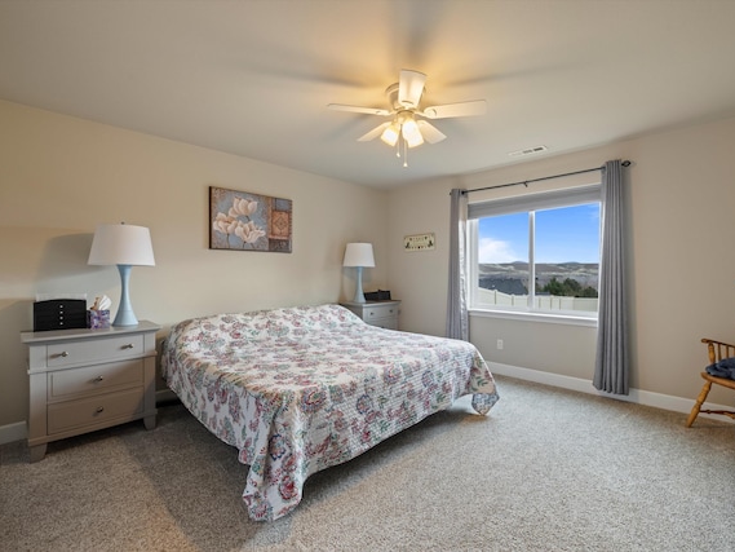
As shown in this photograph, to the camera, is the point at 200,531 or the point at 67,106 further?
the point at 67,106

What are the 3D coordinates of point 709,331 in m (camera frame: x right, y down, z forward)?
(2.70, 0.44, 2.68)

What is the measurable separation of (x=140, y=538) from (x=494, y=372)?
341 cm

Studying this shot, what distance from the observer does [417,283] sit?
15.2 feet

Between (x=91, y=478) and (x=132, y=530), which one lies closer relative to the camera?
(x=132, y=530)

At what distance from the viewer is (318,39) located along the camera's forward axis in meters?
1.78

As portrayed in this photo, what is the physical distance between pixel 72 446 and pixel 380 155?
3.29 meters

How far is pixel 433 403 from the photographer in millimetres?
2487

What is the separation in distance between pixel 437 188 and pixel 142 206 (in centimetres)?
312

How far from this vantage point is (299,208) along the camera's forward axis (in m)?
4.07

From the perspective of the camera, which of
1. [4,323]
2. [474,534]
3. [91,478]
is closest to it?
[474,534]

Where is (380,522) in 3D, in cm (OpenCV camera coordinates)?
(6, 115, 165)

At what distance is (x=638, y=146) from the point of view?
2.98 metres

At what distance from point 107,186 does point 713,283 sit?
485cm

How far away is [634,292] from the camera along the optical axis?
3030mm

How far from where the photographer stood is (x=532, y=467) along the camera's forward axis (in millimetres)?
2073

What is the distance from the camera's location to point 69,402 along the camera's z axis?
2.34 meters

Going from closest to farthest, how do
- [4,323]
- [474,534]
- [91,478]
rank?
[474,534] < [91,478] < [4,323]

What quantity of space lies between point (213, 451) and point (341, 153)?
2679 mm

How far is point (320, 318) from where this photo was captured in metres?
3.68

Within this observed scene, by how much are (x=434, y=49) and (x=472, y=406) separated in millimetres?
2585

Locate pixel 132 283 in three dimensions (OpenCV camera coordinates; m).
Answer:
(-1.94, 0.06, 3.01)
